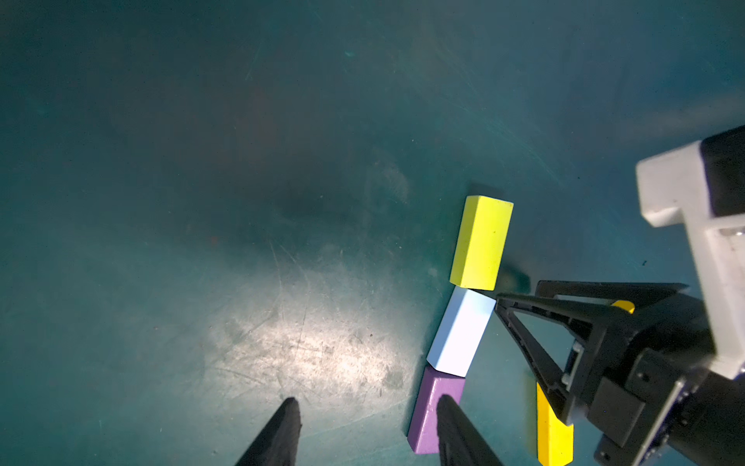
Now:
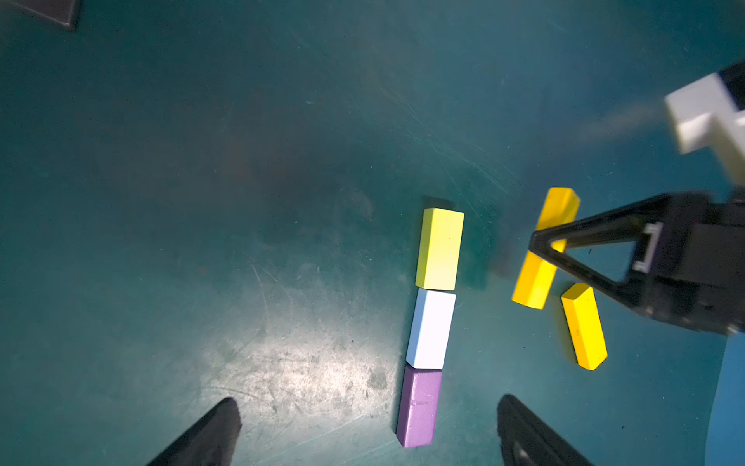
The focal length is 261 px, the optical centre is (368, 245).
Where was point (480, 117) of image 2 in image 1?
[544, 93]
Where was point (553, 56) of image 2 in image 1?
[643, 25]
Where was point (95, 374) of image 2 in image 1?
[93, 342]
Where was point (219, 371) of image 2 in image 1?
[225, 352]
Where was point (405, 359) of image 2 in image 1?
[426, 360]
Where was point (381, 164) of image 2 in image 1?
[424, 138]
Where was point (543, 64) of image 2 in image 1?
[629, 34]
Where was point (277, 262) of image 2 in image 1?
[296, 239]
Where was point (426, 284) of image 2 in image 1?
[463, 282]
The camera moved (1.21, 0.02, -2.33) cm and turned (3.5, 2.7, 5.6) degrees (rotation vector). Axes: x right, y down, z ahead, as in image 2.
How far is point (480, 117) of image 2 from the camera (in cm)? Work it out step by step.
In image 1: (544, 93)
Lens distortion: small, but non-square pixels can throw off triangulation
Estimated depth ≈ 21.8 cm
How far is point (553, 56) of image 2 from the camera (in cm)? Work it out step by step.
In image 1: (643, 25)
Lens distortion: small, but non-square pixels can throw off triangulation
Estimated depth ≈ 23.8 cm
